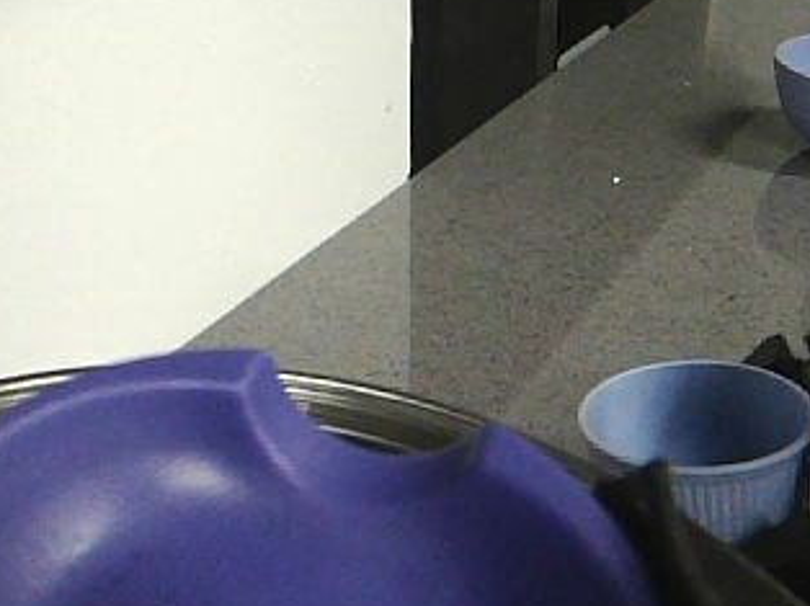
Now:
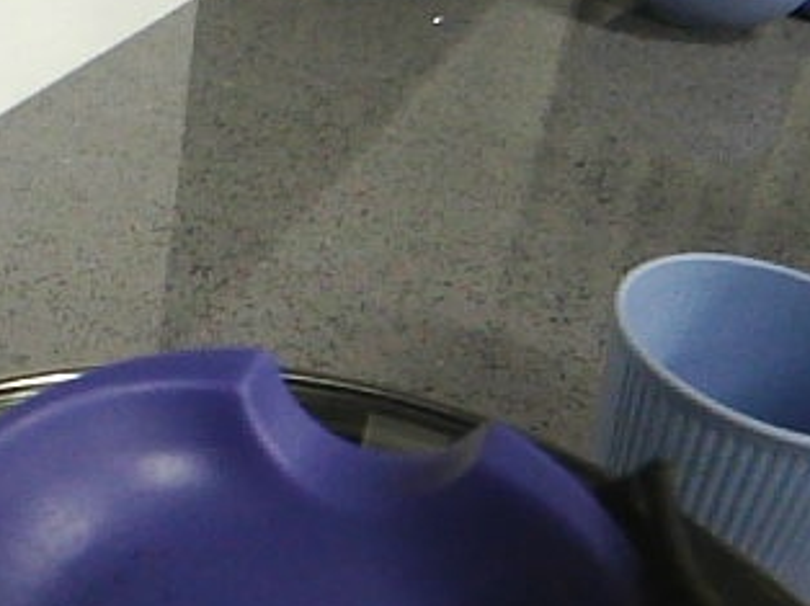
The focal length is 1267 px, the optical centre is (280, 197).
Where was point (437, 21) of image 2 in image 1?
[616, 181]
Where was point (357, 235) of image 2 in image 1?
[530, 370]
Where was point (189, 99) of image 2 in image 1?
[398, 268]
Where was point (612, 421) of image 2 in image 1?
hidden
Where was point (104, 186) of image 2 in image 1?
[330, 344]
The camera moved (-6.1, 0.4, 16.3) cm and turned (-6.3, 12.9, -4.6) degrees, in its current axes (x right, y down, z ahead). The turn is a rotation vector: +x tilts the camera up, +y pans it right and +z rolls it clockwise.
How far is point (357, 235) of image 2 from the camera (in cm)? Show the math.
In image 1: (530, 370)
Lens distortion: small
Corrected for the turn = (530, 370) rotated by (6.3, -12.9, 4.6) degrees = (232, 235)
Shift in x = 232 - 357 = -125 px
Pixels from centre = 232 - 280 = -48 px
Depth = (focal length * move right - pixels from centre * move ahead) / shift = (1267 * (-6.1) - (-48) * 16.3) / (-125) = (-7728.7 - (-782.4)) / (-125) = -6946.3 / (-125) = 55.6 cm
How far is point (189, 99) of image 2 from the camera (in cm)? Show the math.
In image 1: (398, 268)
Lens distortion: small
Corrected for the turn = (398, 268) rotated by (6.3, -12.9, 4.6) degrees = (111, 126)
Shift in x = 111 - 189 = -78 px
Pixels from centre = 111 - 280 = -169 px
Depth = (focal length * move right - pixels from centre * move ahead) / shift = (1267 * (-6.1) - (-169) * 16.3) / (-78) = (-7728.7 - (-2754.7)) / (-78) = -4974 / (-78) = 63.8 cm
